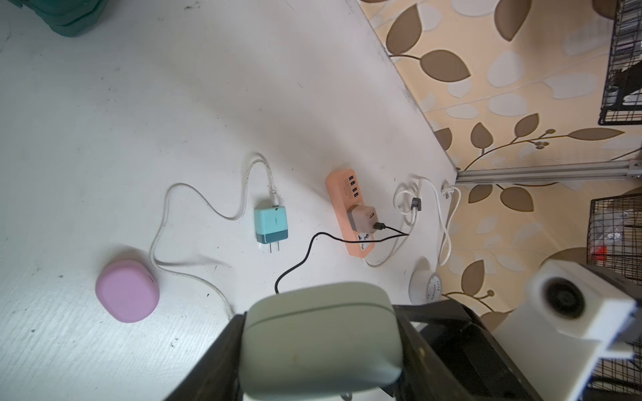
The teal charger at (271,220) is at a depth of 0.305 m.
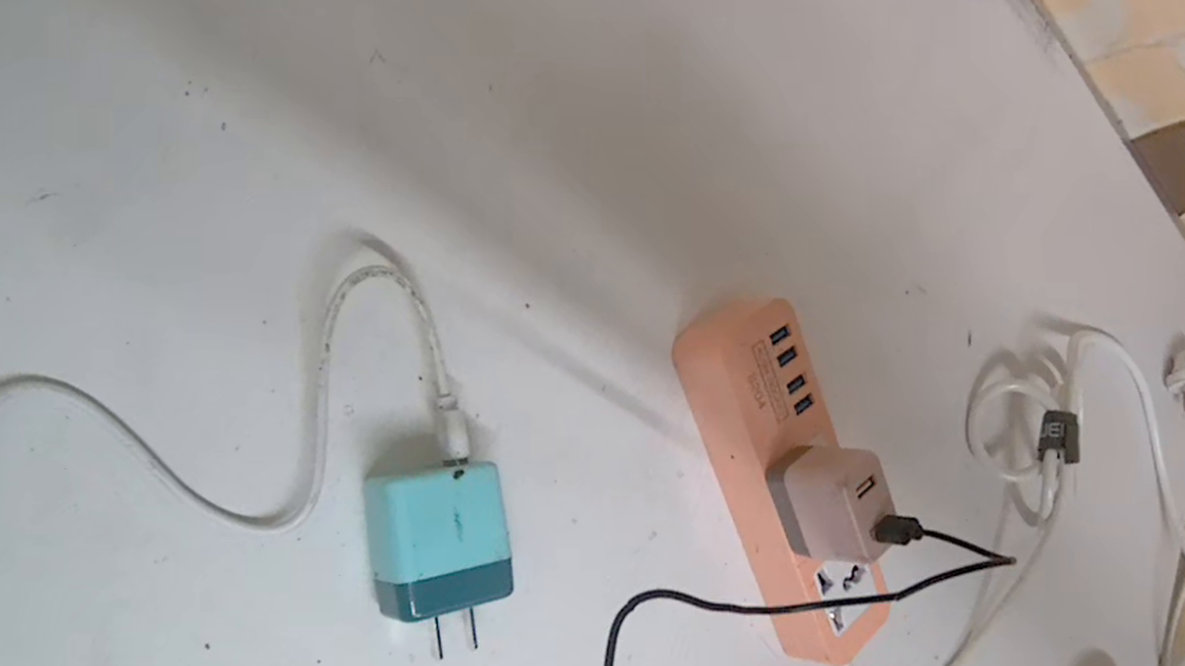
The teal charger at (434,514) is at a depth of 0.300 m.
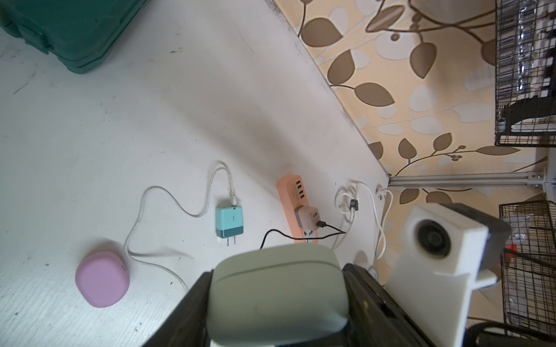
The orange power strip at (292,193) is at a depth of 0.401 m.
